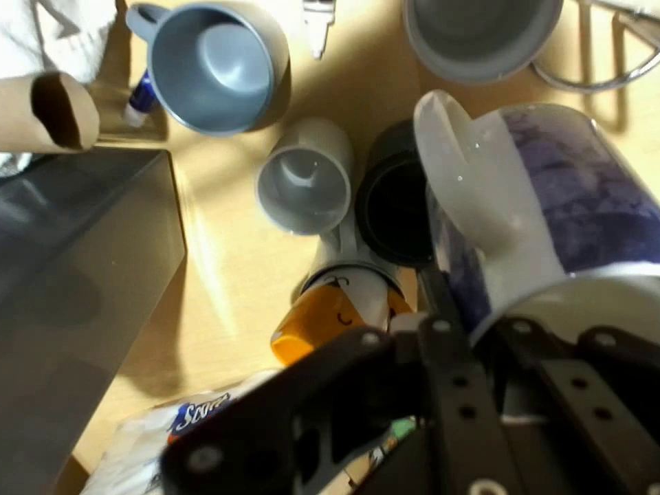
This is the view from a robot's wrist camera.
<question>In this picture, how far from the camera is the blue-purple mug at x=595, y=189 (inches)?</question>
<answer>About 6 in from the camera.</answer>
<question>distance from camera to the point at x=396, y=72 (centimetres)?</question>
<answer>I'd say 42 cm.</answer>
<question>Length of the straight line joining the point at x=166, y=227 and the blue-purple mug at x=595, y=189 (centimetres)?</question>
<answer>Straight line: 40 cm.</answer>
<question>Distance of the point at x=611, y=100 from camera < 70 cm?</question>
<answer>Yes</answer>
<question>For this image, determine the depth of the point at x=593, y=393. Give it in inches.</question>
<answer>Around 4 in.</answer>
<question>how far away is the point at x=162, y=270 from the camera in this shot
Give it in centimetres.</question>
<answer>Roughly 47 cm.</answer>
